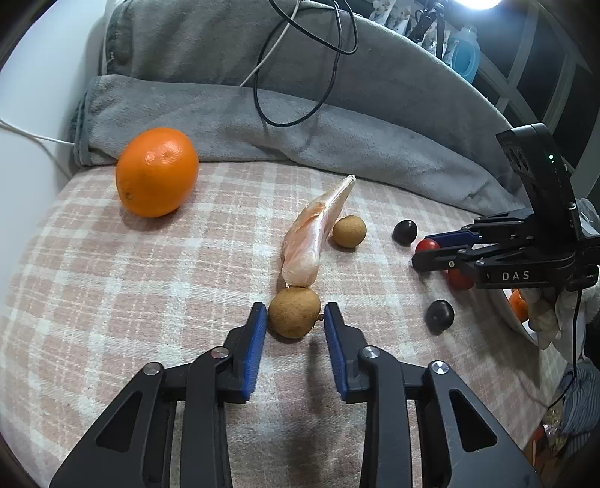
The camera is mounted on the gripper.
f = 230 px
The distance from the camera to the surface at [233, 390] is 2.4 inches.
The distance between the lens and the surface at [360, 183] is 10.1 inches.
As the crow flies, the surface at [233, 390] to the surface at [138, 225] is 5.5 inches.
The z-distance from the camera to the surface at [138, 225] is 5.6 inches.
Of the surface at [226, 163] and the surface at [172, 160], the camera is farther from the surface at [226, 163].
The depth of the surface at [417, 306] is 6.3 inches.
